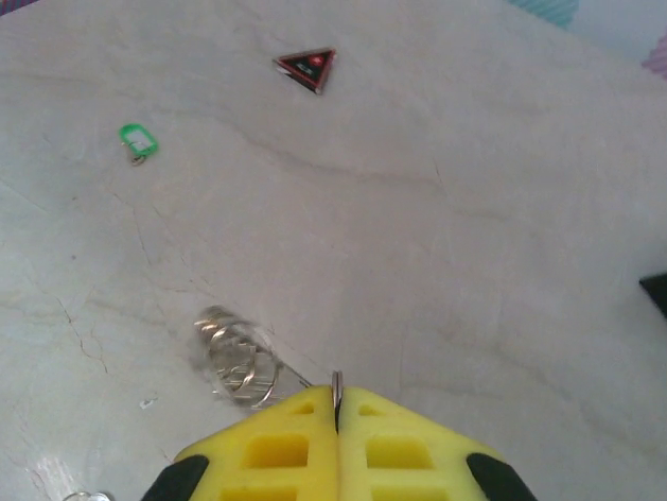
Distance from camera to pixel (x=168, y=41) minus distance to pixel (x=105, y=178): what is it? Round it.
10 centimetres
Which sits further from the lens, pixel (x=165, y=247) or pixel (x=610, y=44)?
pixel (x=610, y=44)
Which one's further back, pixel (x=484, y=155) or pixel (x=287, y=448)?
pixel (x=484, y=155)
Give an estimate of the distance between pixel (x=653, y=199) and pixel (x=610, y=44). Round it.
21 centimetres
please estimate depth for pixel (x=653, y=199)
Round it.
34 centimetres
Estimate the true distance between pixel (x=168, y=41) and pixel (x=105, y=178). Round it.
20 centimetres
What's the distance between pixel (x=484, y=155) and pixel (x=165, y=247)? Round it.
28 centimetres
